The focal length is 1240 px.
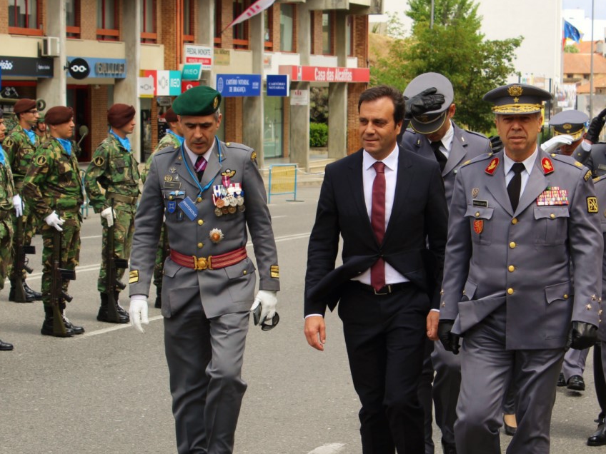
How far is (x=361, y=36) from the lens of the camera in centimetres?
5782

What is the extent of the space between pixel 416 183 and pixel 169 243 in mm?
1543

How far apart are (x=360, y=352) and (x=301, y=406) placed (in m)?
2.94

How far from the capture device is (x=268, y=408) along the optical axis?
28.5 feet

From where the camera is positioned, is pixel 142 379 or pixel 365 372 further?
pixel 142 379

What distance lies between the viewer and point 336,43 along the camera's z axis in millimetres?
55730

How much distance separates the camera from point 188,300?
655 cm

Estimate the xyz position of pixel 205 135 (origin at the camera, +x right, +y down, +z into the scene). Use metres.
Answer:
(-0.52, -0.49, 6.59)

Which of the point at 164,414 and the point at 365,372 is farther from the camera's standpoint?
the point at 164,414

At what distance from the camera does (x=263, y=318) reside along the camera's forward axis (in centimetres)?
650

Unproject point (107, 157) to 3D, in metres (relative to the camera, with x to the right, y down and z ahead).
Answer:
(-2.00, -0.71, 12.79)

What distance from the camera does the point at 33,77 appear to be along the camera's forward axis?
114 ft

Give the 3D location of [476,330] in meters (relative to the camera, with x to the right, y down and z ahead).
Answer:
(0.82, 0.49, 5.86)

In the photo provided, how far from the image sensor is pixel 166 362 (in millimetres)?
10437

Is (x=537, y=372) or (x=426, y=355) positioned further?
(x=426, y=355)

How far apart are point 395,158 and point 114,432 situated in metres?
3.03

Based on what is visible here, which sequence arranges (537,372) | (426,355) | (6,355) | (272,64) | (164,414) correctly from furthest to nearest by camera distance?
1. (272,64)
2. (6,355)
3. (164,414)
4. (426,355)
5. (537,372)

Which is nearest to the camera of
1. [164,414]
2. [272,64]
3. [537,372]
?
[537,372]

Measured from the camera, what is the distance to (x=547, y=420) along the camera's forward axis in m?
5.75

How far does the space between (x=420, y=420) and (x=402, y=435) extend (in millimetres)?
109

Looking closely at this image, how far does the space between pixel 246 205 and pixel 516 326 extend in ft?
5.70

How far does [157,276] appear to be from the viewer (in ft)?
43.8

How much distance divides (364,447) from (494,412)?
67cm
